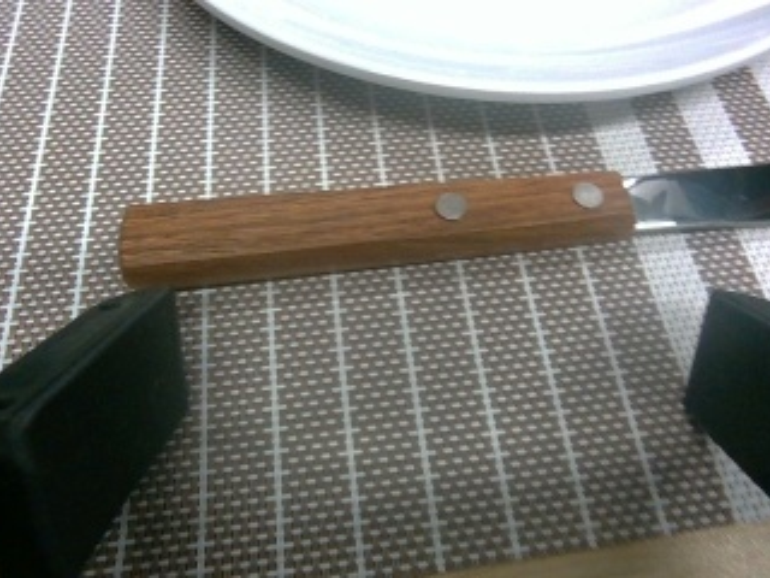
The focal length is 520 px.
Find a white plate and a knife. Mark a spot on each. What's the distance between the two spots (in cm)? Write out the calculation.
White plate: pixel (528, 51), depth ≈ 12.0 cm
Knife: pixel (253, 237), depth ≈ 9.6 cm
Gap in the image plane ≈ 7.3 cm
Depth gap = 12.0 - 9.6 = 2.4 cm
Distance = sqrt(gap in the image plane^2 + depth gap^2) = sqrt(7.3^2 + 2.4^2) = 7.7 cm
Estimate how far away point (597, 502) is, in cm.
8.8
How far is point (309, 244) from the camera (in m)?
0.10
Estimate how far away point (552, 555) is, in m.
0.09
